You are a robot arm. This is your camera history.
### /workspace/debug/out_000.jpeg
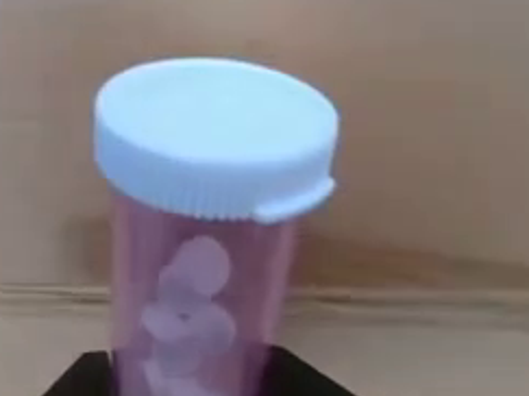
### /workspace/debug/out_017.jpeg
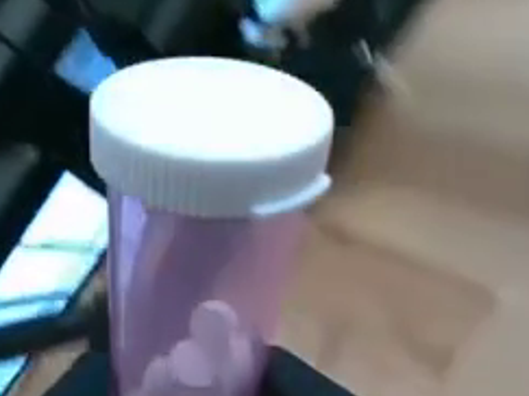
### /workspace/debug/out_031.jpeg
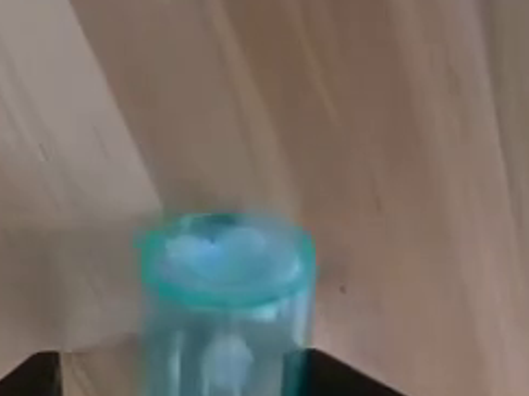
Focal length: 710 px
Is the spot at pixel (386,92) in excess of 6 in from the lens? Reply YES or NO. NO
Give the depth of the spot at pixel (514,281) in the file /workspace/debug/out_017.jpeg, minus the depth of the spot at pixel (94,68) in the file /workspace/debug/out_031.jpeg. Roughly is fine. 9 in
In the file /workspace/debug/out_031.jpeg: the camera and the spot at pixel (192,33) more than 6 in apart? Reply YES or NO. NO
